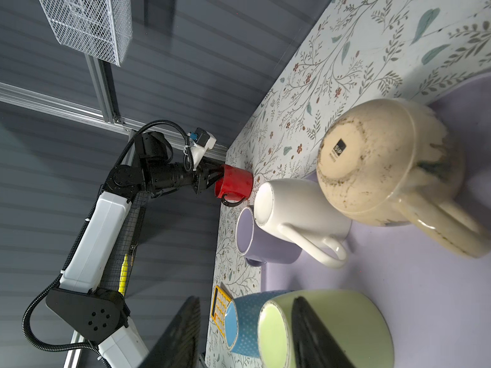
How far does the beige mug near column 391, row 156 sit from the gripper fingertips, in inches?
I'd put it at 5.1 in.
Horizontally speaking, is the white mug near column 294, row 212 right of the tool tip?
yes
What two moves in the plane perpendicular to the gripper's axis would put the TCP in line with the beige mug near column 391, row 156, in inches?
To line the gripper up with the beige mug near column 391, row 156 in its own frame, it should move 3.9 in to the right and 1.6 in up.
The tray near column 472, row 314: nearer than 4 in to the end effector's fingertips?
no
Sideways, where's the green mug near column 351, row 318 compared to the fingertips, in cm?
Just about 9.8 cm to the right.
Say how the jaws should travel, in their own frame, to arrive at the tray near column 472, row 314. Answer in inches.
In the end effector's own frame, reaching the tray near column 472, row 314 takes a move of 6.3 in to the right, 2.2 in down and 1.3 in forward.
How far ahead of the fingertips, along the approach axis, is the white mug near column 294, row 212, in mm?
The white mug near column 294, row 212: 139 mm.
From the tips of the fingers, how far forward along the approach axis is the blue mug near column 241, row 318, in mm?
107 mm forward.
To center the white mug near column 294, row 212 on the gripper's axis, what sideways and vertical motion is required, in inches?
Move the gripper 2.2 in to the right and 1.8 in down.
